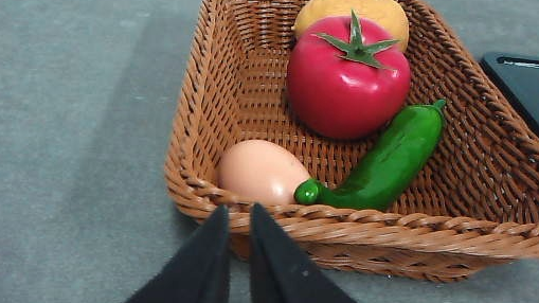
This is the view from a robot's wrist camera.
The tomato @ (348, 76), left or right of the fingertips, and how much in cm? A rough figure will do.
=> Right by 7 cm.
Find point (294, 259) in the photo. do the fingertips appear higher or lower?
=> Higher.
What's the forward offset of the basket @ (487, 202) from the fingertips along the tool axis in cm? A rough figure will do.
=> 13 cm.
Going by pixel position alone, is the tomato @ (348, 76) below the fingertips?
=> No.
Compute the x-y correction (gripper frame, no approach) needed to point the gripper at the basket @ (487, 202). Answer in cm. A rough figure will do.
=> Right by 14 cm / down by 7 cm.
